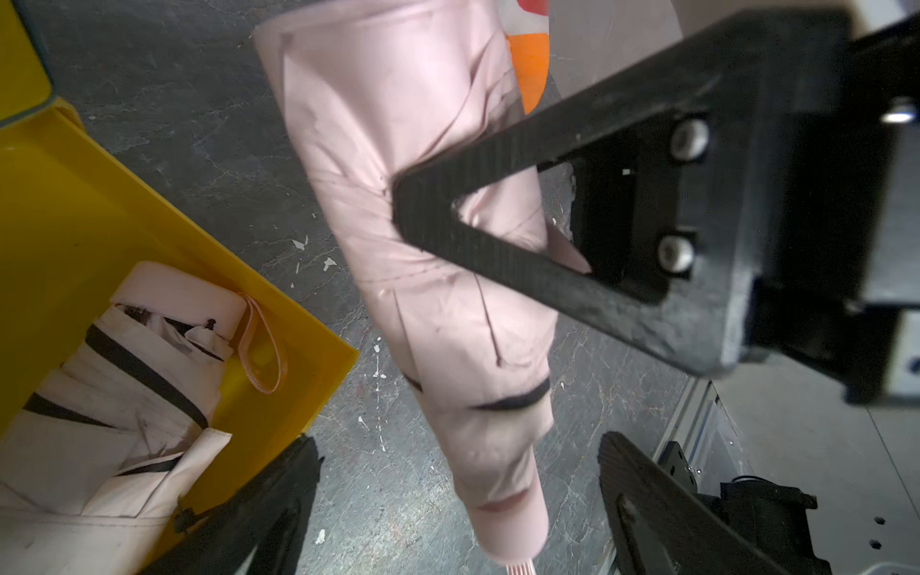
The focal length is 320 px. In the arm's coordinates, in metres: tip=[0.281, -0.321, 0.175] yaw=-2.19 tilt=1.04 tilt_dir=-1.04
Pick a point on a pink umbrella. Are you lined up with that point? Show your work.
Pink umbrella: at (437, 349)
Where the gripper would land if lowered straight down: (453, 456)
Error right in the picture: about -0.016 m
Error up in the picture: about 0.026 m
Picture right, in the arm's axes = (cos(yaw), sin(yaw)) = (cos(-2.19), sin(-2.19)) = (-0.580, -0.814)
Picture up, in the arm's axes = (-sin(yaw), cos(yaw)) = (0.814, -0.580)
Move = error right * picture right + error up * picture up = -0.016 * (-0.580, -0.814) + 0.026 * (0.814, -0.580) = (0.030, -0.002) m
Goal = tip + move = (0.281, -0.321) + (0.030, -0.002) = (0.311, -0.323) m
Length of the move = sqrt(0.030^2 + (-0.002)^2) = 0.030 m
Lined up (within 0.02 m)? 0.030 >= 0.02, so no
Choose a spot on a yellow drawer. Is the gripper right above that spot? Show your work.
Yellow drawer: at (99, 199)
Where the gripper would land if lowered straight down: (453, 456)
Error right in the picture: about -0.142 m
Error up in the picture: about 0.118 m
Picture right, in the arm's axes = (cos(yaw), sin(yaw)) = (cos(-2.19), sin(-2.19)) = (-0.580, -0.814)
Picture up, in the arm's axes = (-sin(yaw), cos(yaw)) = (0.814, -0.580)
Move = error right * picture right + error up * picture up = -0.142 * (-0.580, -0.814) + 0.118 * (0.814, -0.580) = (0.178, 0.047) m
Goal = tip + move = (0.281, -0.321) + (0.178, 0.047) = (0.459, -0.274) m
Length of the move = sqrt(0.178^2 + 0.047^2) = 0.184 m
Lined up (within 0.02 m)? 0.184 >= 0.02, so no
